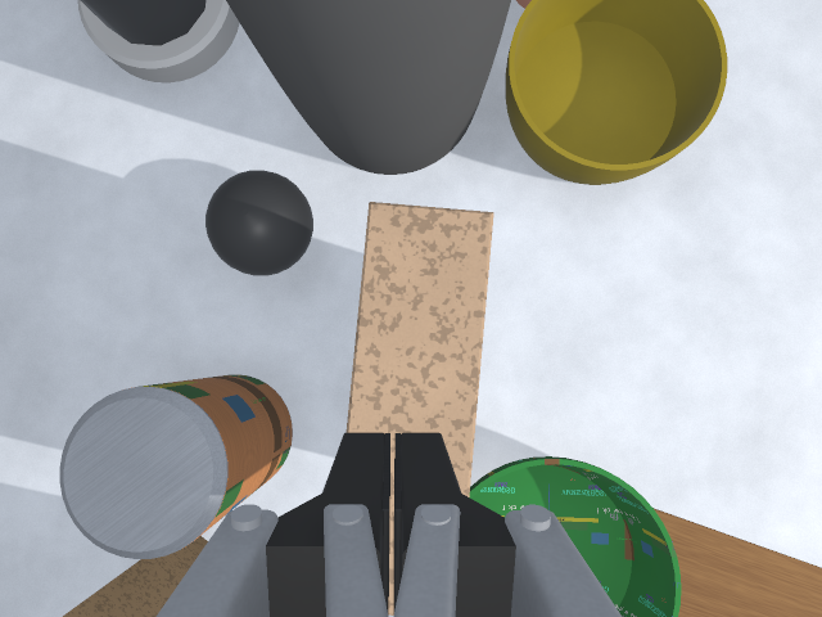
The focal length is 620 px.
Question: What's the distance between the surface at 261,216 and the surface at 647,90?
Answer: 23 centimetres

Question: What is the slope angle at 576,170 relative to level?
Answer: 88 degrees

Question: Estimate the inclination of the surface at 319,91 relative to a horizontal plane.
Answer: 89 degrees

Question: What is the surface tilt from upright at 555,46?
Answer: 90 degrees

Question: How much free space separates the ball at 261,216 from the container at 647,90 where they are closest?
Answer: 12 centimetres

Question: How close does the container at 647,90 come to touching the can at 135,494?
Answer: 19 centimetres

